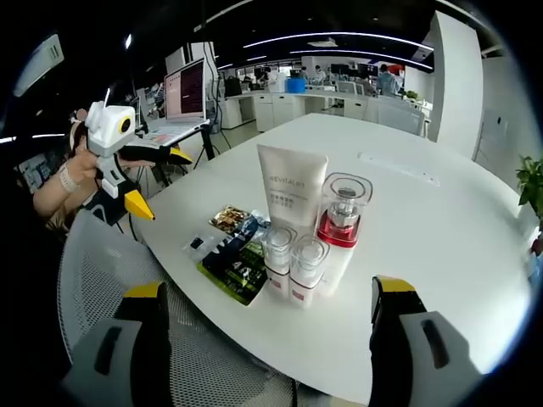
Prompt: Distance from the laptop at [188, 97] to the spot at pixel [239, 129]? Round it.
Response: ~302 centimetres

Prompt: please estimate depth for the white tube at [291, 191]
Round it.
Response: ~15 centimetres

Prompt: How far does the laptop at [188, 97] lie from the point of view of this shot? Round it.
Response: ~52 centimetres

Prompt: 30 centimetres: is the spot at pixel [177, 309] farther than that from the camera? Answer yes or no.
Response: No

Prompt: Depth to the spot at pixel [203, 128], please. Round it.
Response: ~53 centimetres

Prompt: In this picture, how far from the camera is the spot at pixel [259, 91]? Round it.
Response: ~298 centimetres

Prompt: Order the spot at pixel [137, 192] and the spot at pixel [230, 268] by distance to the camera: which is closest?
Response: The spot at pixel [137, 192]

